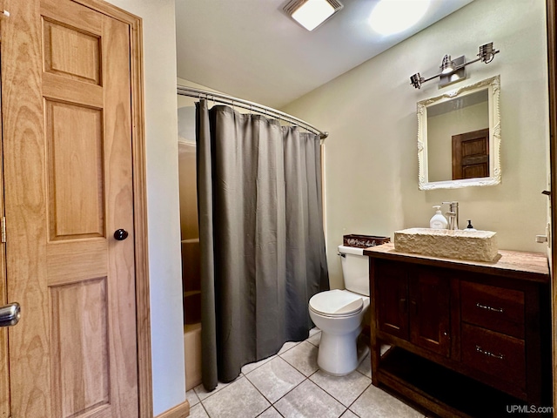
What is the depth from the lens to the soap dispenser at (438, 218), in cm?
147.4
